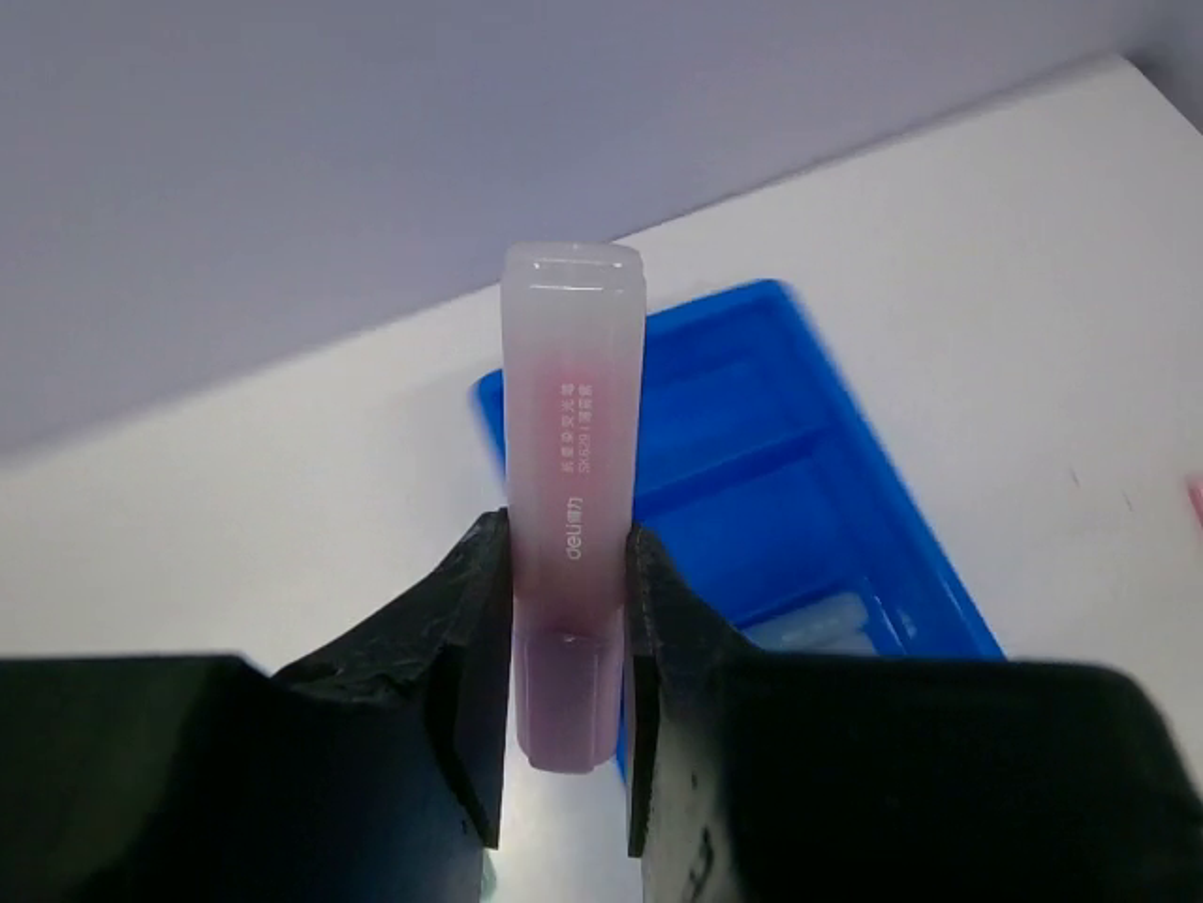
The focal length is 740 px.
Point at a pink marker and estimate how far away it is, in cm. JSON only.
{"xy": [574, 300], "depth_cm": 11.7}
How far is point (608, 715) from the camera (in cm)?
16.1
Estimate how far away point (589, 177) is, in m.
0.484
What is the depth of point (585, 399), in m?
0.126
